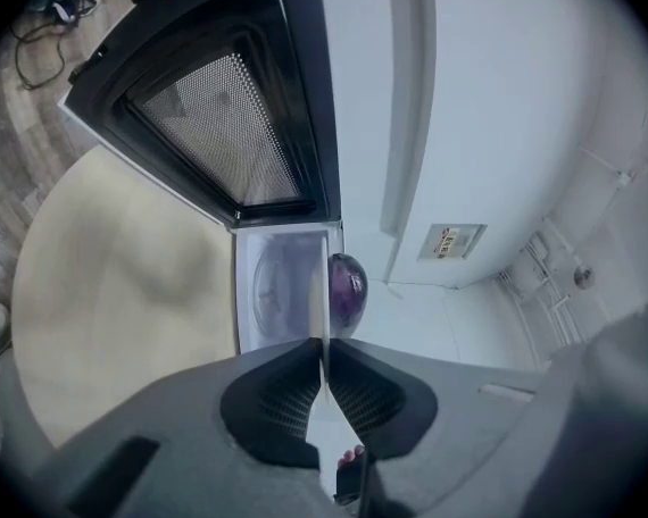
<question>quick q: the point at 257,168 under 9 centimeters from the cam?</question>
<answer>No.</answer>
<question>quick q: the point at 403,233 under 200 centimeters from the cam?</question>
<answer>Yes.</answer>
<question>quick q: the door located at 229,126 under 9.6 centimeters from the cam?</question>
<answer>No.</answer>
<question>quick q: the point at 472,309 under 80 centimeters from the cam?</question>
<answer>No.</answer>
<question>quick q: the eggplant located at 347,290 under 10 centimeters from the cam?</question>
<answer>No.</answer>
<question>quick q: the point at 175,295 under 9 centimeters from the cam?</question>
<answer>No.</answer>
